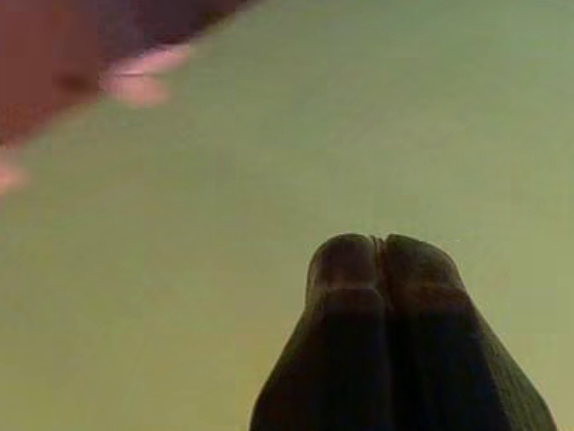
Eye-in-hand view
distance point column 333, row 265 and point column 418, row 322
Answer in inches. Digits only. 0.7
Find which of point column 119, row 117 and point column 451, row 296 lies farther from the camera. point column 119, row 117
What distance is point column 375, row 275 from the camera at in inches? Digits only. 3.0
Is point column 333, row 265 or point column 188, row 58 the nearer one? point column 333, row 265
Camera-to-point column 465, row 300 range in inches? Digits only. 2.8
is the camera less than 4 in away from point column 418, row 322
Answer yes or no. yes
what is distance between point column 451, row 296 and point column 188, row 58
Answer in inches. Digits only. 12.9
